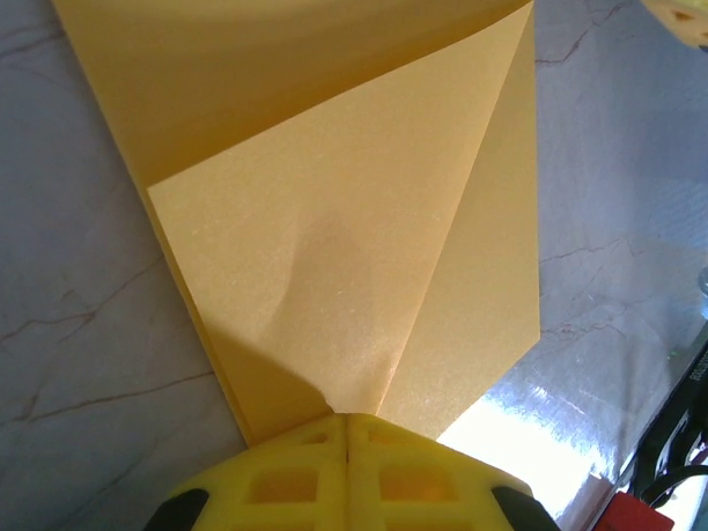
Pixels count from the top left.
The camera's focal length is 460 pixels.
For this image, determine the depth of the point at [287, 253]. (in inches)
2.9 inches
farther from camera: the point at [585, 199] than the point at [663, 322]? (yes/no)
No
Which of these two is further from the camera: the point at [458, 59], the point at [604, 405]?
The point at [604, 405]
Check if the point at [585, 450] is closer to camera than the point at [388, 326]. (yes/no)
No
